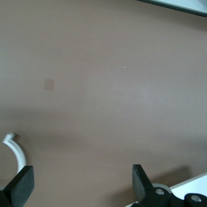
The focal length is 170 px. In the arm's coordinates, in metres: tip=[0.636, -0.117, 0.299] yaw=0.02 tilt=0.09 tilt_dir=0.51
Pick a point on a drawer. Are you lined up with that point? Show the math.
Drawer: pixel (203, 187)
Spot straight below the gripper: (82, 122)
Offset right in the picture ≈ 0.310 m
Offset up in the picture ≈ -0.169 m
Picture right, in the arm's axes = (cos(yaw), sin(yaw)) = (cos(0.02), sin(0.02)) = (1.000, 0.020)
Picture up, in the arm's axes = (-sin(yaw), cos(yaw)) = (-0.020, 1.000)
Move = offset right × picture right + offset up × picture up = 0.310 × (1.000, 0.020) + (-0.169) × (-0.020, 1.000) = (0.313, -0.163) m
Target = tip + move = (0.636, -0.117) + (0.313, -0.163) = (0.949, -0.280) m
Length of the move = √(0.313² + (-0.163)²) = 0.353 m
Lined up (within 0.02 m)? 0.353 ≥ 0.02, so no
